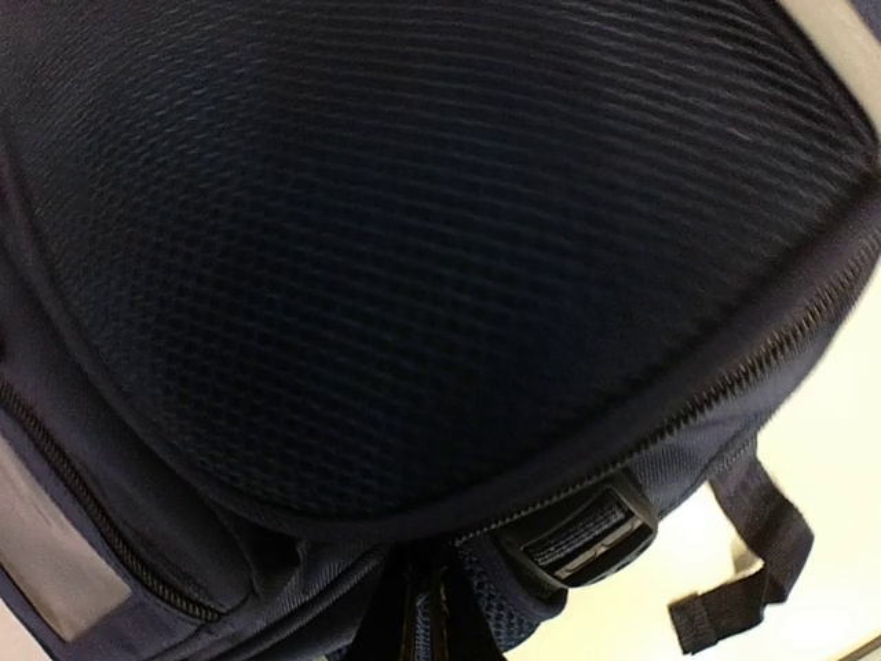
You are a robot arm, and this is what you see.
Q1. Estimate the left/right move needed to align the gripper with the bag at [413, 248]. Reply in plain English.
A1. That's 0.3 centimetres left.

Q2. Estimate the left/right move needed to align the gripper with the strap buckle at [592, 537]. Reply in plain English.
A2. That's 3.7 centimetres right.

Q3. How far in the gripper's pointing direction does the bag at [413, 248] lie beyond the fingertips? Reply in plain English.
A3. Around 1.0 centimetres to go.

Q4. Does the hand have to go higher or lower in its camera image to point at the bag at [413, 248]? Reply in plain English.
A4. Up.

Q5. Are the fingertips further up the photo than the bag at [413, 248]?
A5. No.

